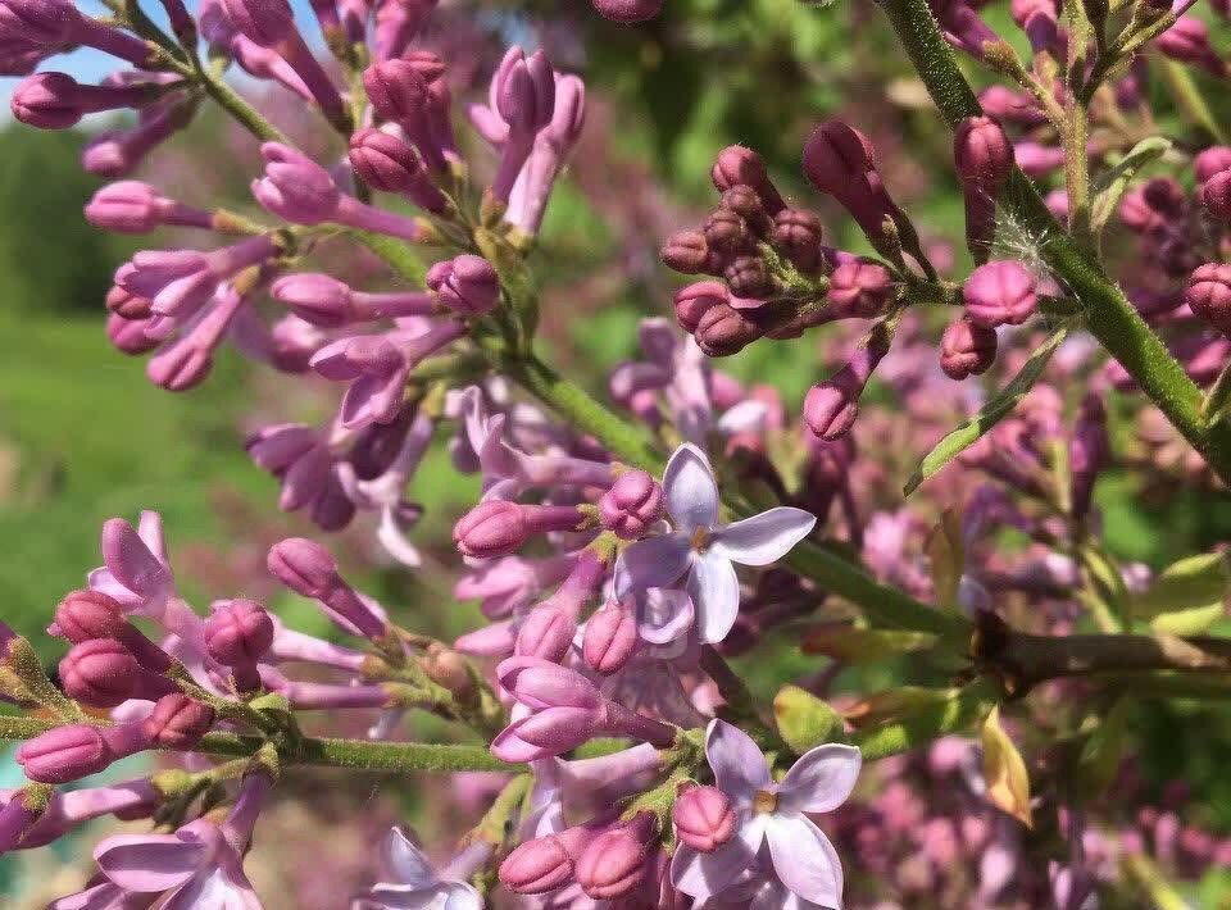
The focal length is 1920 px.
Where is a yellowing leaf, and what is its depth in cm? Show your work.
Position in the image: (1004, 770)
Edge pixels: (991, 709), (1027, 827)
Size in the image = √((1027 - 991)² + (827 - 709)²) = 123 px
True size ≈ 1.0 cm
Distance from the camera = focal length · true size / size in the image = 1920 · 1.0 / 123 = 15.6 cm
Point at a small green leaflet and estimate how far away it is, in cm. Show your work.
Position in the image: (988, 413)
Edge pixels: (904, 495), (1068, 328)
Size in the image = √((1068 - 904)² + (495 - 328)²) = 234 px
True size ≈ 1.7 cm
Distance from the camera = focal length · true size / size in the image = 1920 · 1.7 / 234 = 13.9 cm
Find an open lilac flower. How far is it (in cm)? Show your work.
Position in the image: (709, 544)
Edge pixels: (632, 587), (791, 508)
Size in the image = √((791 - 632)² + (587 - 508)²) = 178 px
True size ≈ 1.4 cm
Distance from the camera = focal length · true size / size in the image = 1920 · 1.4 / 178 = 15.1 cm
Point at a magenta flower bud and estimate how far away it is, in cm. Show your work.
Position in the image: (71, 99)
Edge pixels: (10, 103), (155, 95)
Size in the image = √((155 - 10)² + (103 - 95)²) = 145 px
True size ≈ 1.3 cm
Distance from the camera = focal length · true size / size in the image = 1920 · 1.3 / 145 = 17.2 cm
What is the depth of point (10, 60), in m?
0.17
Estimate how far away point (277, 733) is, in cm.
14.9
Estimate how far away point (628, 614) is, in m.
0.15
